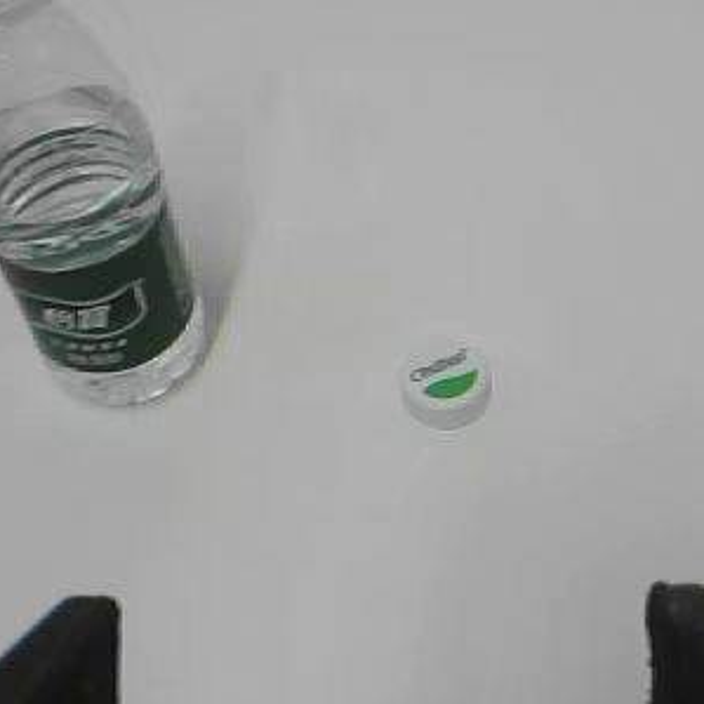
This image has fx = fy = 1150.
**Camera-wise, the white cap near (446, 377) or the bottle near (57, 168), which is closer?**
The closer one is the bottle.

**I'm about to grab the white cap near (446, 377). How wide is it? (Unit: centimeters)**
My estimate is 3.1 centimeters.

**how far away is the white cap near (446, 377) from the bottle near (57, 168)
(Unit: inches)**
The distance is about 5.7 inches.

